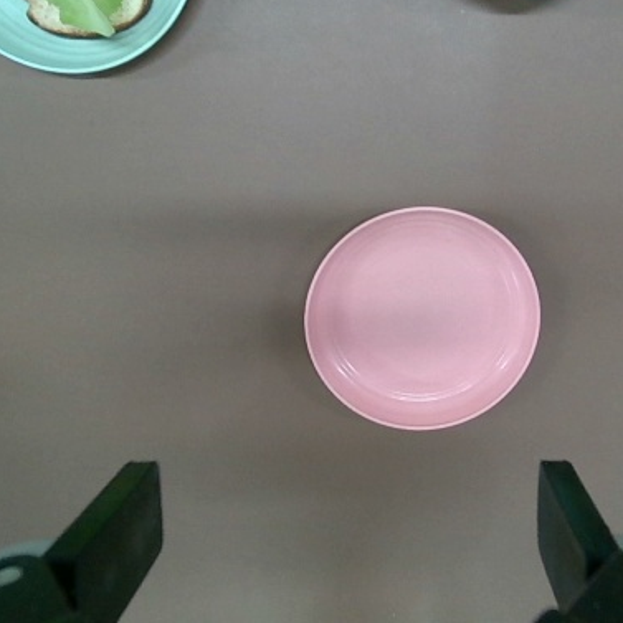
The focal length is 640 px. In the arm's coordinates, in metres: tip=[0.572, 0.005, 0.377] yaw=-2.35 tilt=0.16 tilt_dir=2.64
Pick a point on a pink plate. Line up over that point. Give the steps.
Pink plate: at (422, 304)
Where the gripper would land: (358, 198)
Error right in the image ≈ 0.052 m
Error up in the image ≈ -0.096 m
Image right, in the arm's axes = (cos(yaw), sin(yaw)) = (cos(-2.35), sin(-2.35)) = (-0.703, -0.711)
Image up, in the arm's axes = (-sin(yaw), cos(yaw)) = (0.711, -0.703)
Move = error right × image right + error up × image up = 0.052 × (-0.703, -0.711) + (-0.096) × (0.711, -0.703) = (-0.105, 0.031) m
New position = tip + move = (0.572, 0.005) + (-0.105, 0.031) = (0.467, 0.036) m
Length of the move = √((-0.105)² + 0.031²) = 0.109 m
Lined up already (within 0.02 m)? 0.109 ≥ 0.02, so no
